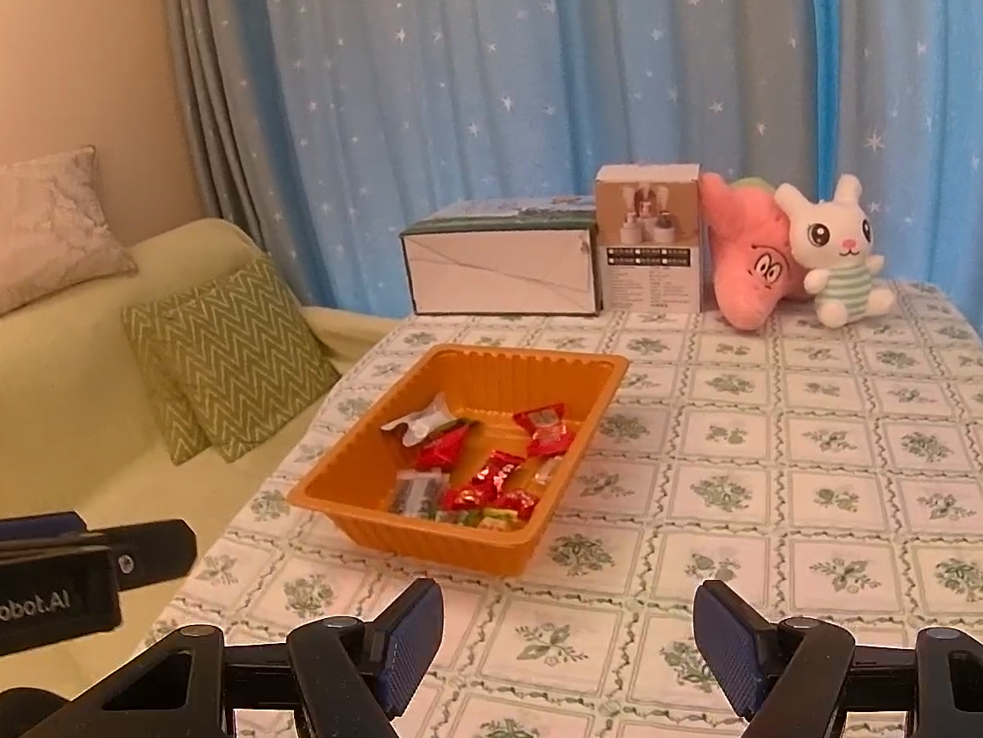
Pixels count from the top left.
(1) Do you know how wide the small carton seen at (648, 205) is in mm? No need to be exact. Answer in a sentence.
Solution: The small carton seen at (648, 205) has a width of 134 millimetres.
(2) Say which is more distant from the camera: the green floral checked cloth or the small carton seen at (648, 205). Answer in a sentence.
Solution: For the green floral checked cloth versus the small carton seen at (648, 205), the deeper object is the small carton.
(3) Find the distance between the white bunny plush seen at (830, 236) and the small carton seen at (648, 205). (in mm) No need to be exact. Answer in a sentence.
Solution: The white bunny plush seen at (830, 236) and the small carton seen at (648, 205) sit about 234 millimetres from each other.
